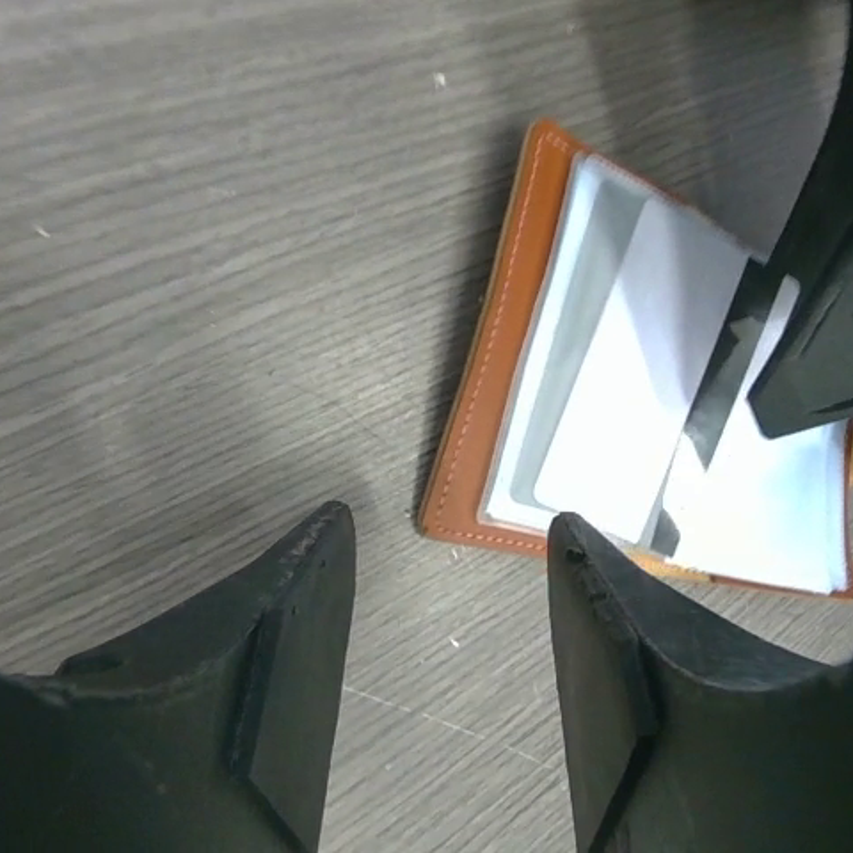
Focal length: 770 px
| the white credit card at column 608, row 454 horizontal offset from tool tip | 41mm right |
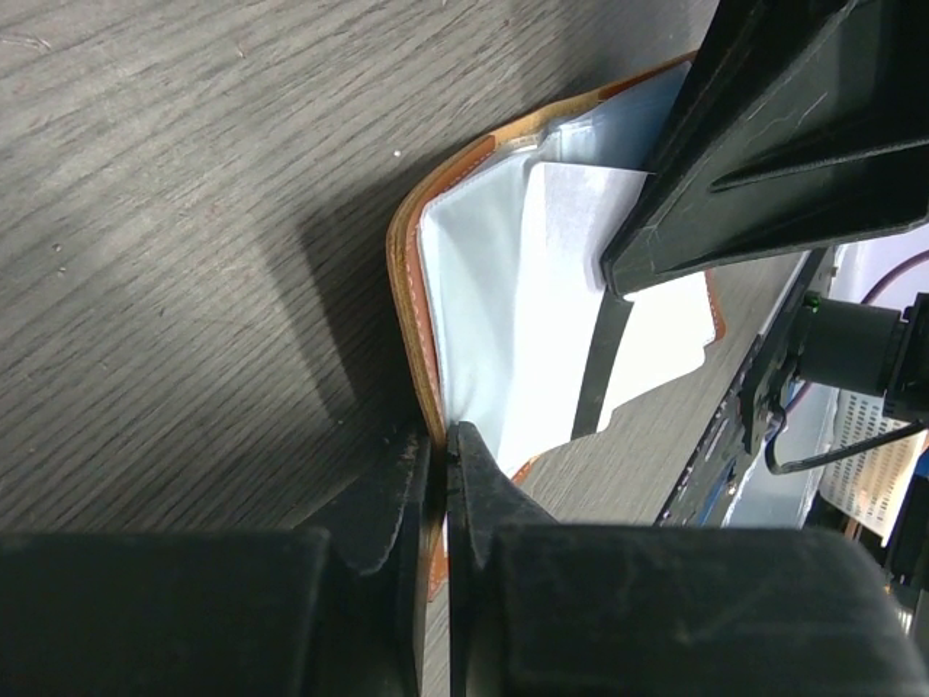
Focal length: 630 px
| the dark strip at column 617, row 308 horizontal offset from tool tip | 54mm right |
